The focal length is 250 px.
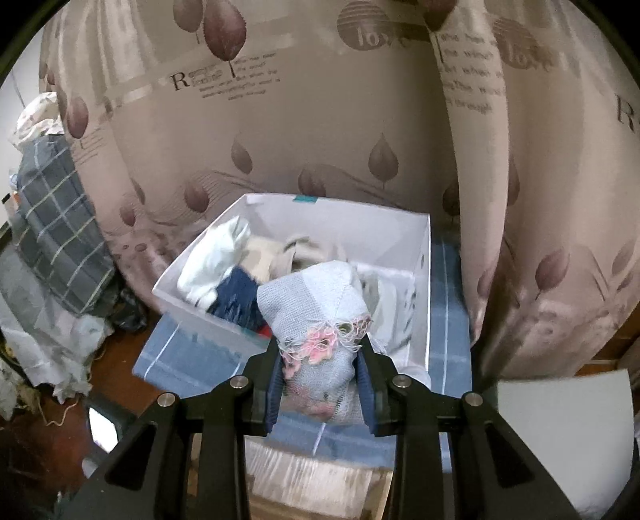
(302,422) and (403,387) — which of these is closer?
(403,387)

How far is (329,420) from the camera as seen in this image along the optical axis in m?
0.10

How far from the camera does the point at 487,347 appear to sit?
46.6 cm

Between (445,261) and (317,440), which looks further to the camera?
(445,261)

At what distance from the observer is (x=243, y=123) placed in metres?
0.39

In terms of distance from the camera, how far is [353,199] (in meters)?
0.47

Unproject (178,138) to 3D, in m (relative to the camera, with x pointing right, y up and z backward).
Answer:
(-0.306, 0.289, -0.414)

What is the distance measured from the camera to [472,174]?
0.694 ft

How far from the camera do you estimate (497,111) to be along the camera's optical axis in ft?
0.46

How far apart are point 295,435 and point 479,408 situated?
21.5 centimetres

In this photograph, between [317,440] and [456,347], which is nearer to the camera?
[317,440]

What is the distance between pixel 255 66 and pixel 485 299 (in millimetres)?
507

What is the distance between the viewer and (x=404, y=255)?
14.14 inches

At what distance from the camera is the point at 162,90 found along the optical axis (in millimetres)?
332

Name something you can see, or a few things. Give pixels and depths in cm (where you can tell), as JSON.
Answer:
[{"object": "leaf-print curtain", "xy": [320, 140], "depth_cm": 38.3}, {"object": "white box", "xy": [424, 248]}]

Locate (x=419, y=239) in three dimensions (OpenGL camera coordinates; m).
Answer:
(0.144, 0.045, -0.332)

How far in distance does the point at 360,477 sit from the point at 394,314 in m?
0.32

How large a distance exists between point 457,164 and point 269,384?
0.948 ft
